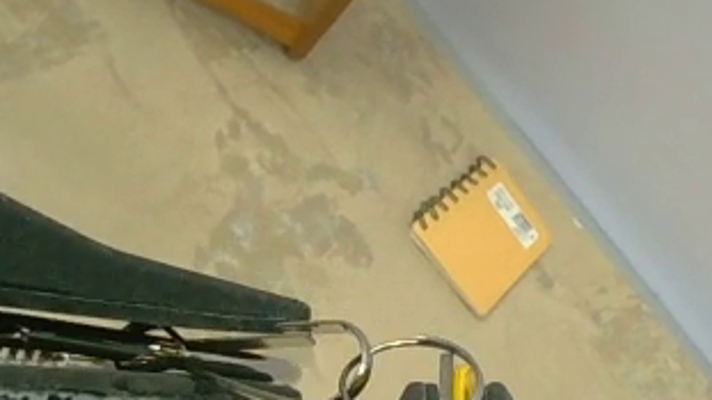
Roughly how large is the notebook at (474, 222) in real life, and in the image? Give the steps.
Physical size ≈ 8.4 cm
Edge pixels: (446, 188), (519, 278)
Size in pixels = sqrt((519 - 446)^2 + (278 - 188)^2) = 116 px
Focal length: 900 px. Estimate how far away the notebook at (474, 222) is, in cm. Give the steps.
Depth = focal length * physical size / size in pixels = 900 * 8.4 / 116 = 65.2 cm
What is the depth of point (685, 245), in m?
0.732
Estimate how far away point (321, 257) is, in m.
0.573
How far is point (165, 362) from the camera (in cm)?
12.6
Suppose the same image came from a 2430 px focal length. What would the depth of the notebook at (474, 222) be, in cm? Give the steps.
Depth = focal length * physical size / size in pixels = 2430 * 8.4 / 116 = 176.0 cm
